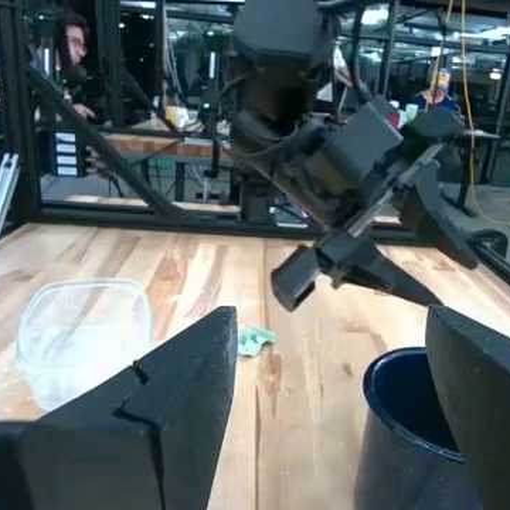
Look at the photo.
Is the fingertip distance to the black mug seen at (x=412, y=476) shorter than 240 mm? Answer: Yes
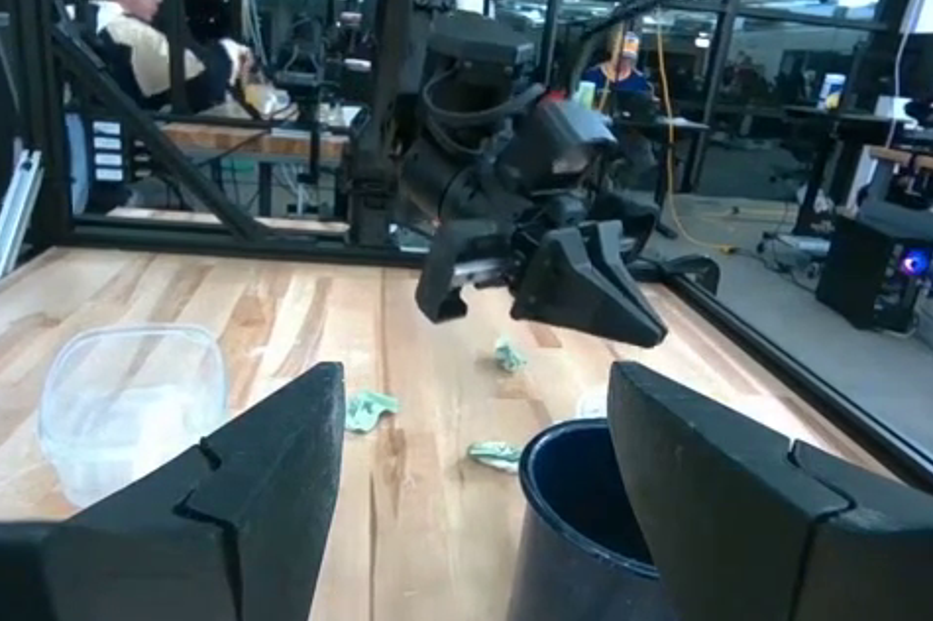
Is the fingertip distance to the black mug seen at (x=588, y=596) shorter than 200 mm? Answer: Yes
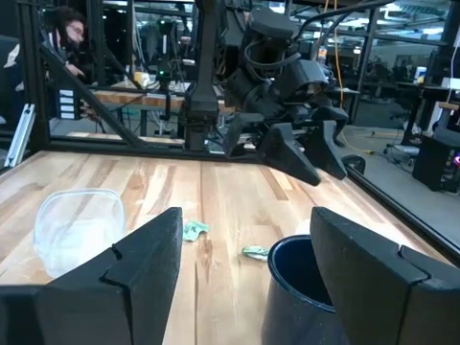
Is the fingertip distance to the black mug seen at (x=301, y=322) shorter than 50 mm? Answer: No
